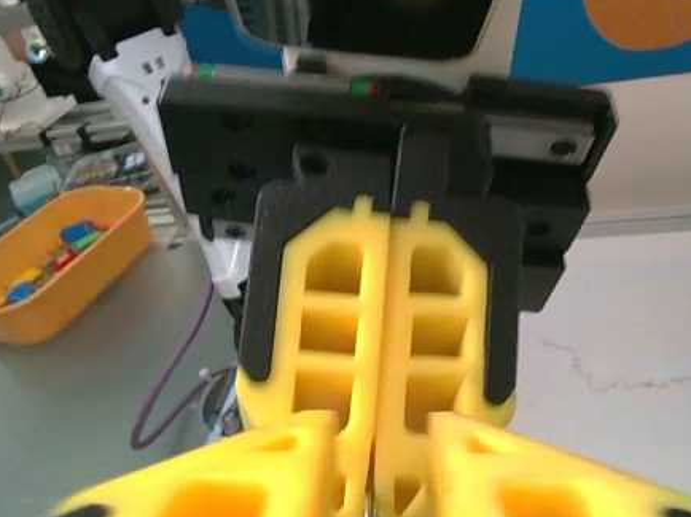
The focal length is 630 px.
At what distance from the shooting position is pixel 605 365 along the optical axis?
0.517 metres

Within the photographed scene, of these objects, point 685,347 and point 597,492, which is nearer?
point 597,492

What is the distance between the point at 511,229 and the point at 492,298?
0.014m

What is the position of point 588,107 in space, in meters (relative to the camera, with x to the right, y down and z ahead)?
(0.054, -0.034, 0.135)

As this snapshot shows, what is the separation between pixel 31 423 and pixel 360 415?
2.012ft

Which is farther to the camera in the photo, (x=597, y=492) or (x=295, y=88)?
(x=295, y=88)

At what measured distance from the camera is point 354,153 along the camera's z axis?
12.6cm

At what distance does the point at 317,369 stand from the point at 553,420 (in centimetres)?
42.5

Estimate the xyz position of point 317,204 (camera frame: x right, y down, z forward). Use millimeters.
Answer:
(-5, -10, 119)

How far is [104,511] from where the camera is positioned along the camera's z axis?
66 mm

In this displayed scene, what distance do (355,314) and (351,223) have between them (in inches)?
0.67

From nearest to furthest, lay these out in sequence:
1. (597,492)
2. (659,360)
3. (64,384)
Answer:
(597,492), (659,360), (64,384)

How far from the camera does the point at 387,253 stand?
4.59 inches

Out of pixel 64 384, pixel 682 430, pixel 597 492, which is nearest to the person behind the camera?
pixel 597 492

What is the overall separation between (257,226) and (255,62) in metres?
0.648

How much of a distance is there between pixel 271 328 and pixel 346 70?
6.3 cm

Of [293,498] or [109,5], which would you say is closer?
[293,498]

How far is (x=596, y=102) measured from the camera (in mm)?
135

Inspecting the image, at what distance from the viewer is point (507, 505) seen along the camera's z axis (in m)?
0.073

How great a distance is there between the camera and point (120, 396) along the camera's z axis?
2.049 ft

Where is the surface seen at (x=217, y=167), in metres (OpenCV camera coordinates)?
(-0.029, -0.021, 0.142)

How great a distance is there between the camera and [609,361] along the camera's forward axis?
517 millimetres

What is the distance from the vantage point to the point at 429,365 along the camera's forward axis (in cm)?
11.2
